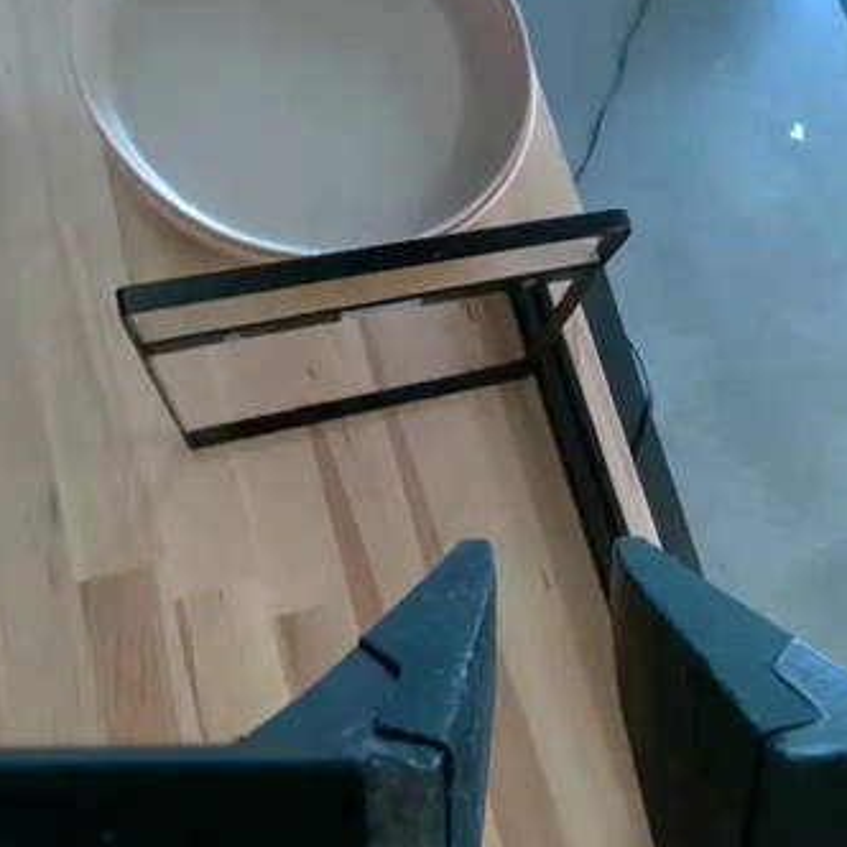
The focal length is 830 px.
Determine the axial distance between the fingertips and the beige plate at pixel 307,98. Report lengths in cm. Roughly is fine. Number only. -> 30
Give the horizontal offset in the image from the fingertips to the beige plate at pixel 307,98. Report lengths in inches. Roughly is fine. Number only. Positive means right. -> -3
